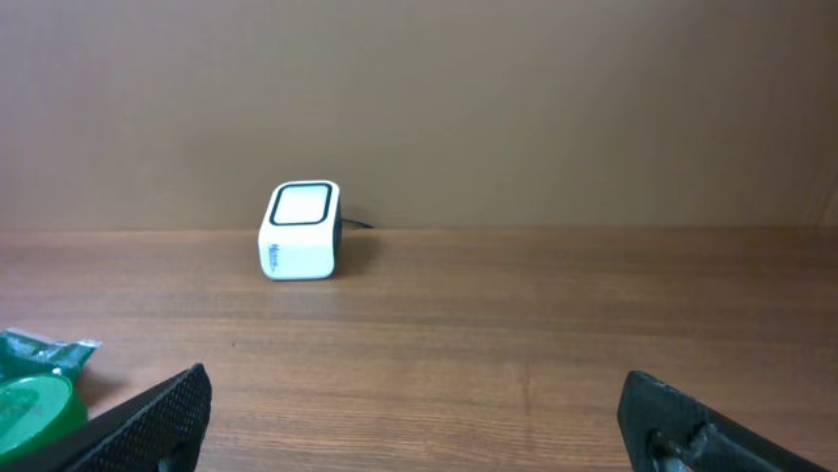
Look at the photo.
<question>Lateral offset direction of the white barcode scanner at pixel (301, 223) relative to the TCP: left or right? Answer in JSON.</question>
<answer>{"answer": "left"}</answer>
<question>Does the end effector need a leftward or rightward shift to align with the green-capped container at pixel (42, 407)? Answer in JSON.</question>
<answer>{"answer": "left"}</answer>
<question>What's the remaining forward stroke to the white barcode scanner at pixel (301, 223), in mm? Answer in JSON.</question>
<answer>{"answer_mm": 401}</answer>
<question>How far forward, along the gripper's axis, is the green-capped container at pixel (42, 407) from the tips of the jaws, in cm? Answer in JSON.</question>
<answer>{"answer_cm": 10}</answer>
